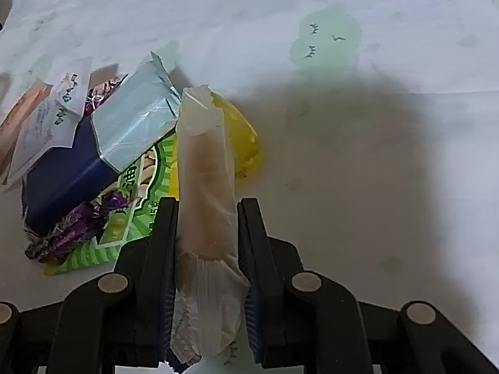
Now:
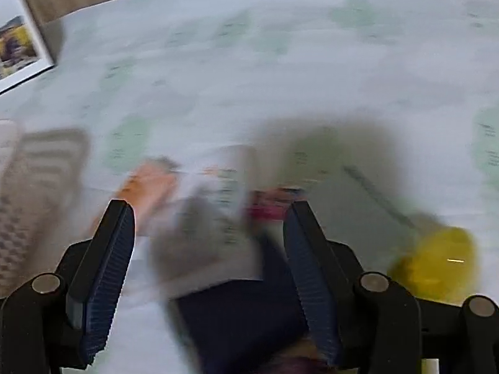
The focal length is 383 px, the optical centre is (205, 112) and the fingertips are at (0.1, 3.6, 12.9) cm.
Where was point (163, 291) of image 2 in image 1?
[22, 170]
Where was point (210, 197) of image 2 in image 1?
[60, 96]
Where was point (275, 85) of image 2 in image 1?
[147, 15]
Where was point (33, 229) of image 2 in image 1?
out of view
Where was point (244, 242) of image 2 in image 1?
[67, 121]
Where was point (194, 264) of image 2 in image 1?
[39, 144]
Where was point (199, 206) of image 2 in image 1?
[51, 103]
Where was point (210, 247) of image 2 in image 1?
[48, 128]
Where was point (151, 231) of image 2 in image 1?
[23, 128]
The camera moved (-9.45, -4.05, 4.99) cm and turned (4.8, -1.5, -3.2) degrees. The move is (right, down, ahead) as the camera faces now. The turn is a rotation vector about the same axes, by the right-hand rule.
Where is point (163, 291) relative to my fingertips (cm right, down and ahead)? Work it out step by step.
Same point in image 1: (22, 170)
Lens distortion: too large to triangulate
Estimated depth ≈ 17.8 cm
Right of the camera ≈ -2.1 cm
Down from the camera ≈ 9.1 cm
From the fingertips = (right, down, depth) − fingertips = (-2.1, 9.1, 17.8) − (0.1, 3.6, 12.9) = (-2.2, 5.5, 4.9) cm
Between the fingers? no
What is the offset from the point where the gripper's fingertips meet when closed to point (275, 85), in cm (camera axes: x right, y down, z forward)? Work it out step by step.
Same point in image 1: (147, 15)
Lens distortion: small
With the camera's turn undone = (147, 15) rotated by (-4.8, 1.5, 3.2) degrees = (163, 46)
Parallax in x = 163 − 275 = -112 px
Pixels from centre = 163 − 205 = -42 px
Depth = (focal length × move right − pixels from centre × move ahead) ÷ parallax = (383 × (-9.45) − (-42) × 4.99) ÷ (-112) = (-3619.35 − (-209.58)) ÷ (-112) = -3409.77 ÷ (-112) = 30.4 cm
Right of the camera ≈ 5.7 cm
Down from the camera ≈ -2.1 cm
From the fingertips = (right, down, depth) − fingertips = (5.7, -2.1, 30.4) − (0.1, 3.6, 12.9) = (5.6, -5.7, 17.5) cm
Between the fingers? no
